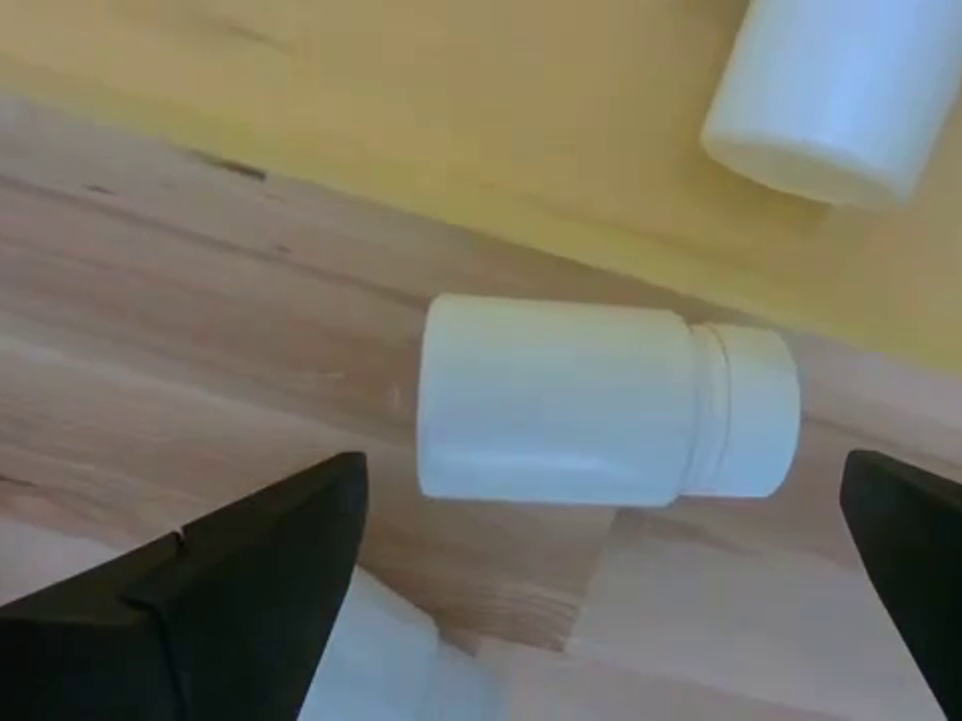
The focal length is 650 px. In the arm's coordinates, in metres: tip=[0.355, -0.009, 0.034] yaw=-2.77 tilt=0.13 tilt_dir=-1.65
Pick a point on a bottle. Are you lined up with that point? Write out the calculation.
Bottle: pixel (598, 403)
Spot straight below the gripper: (603, 457)
Gap right in the picture ≈ 0.000 m
Gap up in the picture ≈ 0.010 m
Picture right, in the arm's axes = (cos(yaw), sin(yaw)) = (cos(-2.77), sin(-2.77)) = (-0.932, -0.363)
Picture up, in the arm's axes = (-sin(yaw), cos(yaw)) = (0.363, -0.932)
Move = gap right * picture right + gap up * picture up = 0.000 * (-0.932, -0.363) + 0.010 * (0.363, -0.932) = (0.004, -0.009) m
New position = tip + move = (0.355, -0.009) + (0.004, -0.009) = (0.359, -0.018) m
Distance to move = sqrt(0.004^2 + (-0.009)^2) = 0.010 m
Lined up (within 0.02 m)? 0.010 < 0.02, so yes
